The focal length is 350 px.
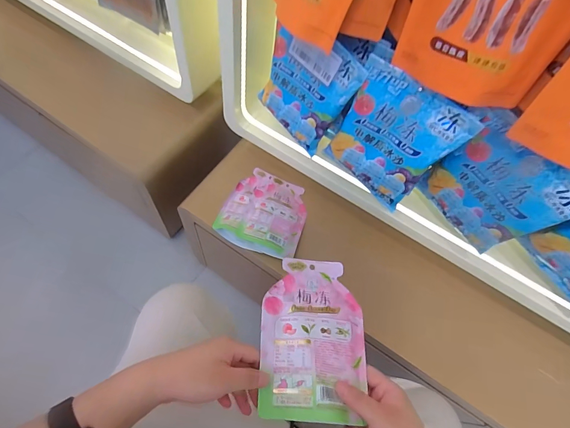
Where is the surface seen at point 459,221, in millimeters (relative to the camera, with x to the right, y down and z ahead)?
(289, 12, 599)

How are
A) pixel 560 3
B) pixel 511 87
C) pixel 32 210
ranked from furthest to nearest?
pixel 32 210 → pixel 511 87 → pixel 560 3

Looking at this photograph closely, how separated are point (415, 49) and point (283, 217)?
416mm

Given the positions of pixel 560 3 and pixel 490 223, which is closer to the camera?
pixel 560 3

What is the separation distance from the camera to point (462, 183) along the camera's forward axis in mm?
557

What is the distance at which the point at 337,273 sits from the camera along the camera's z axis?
1.578 feet

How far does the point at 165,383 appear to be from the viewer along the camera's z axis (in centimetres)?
33.3

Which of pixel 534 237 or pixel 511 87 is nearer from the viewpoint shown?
pixel 511 87

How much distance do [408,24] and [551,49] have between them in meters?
0.153

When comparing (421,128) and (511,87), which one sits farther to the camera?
(421,128)

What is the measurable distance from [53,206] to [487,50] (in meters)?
1.698

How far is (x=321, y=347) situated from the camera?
414 mm

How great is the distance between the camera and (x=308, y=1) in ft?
1.390

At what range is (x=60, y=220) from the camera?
152.1cm

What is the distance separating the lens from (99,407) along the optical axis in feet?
1.017

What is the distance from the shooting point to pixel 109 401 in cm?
31.3

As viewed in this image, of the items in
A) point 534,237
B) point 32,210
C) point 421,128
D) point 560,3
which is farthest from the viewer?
point 32,210

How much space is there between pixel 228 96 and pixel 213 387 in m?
0.552

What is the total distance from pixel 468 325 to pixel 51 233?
1.632m

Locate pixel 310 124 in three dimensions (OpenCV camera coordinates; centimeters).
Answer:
(4.3, -16.0, 62.4)

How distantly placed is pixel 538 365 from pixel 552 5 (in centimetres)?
71.8

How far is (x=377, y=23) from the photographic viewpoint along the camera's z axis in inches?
18.16

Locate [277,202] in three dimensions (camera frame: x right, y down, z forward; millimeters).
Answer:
(-20, -26, 776)
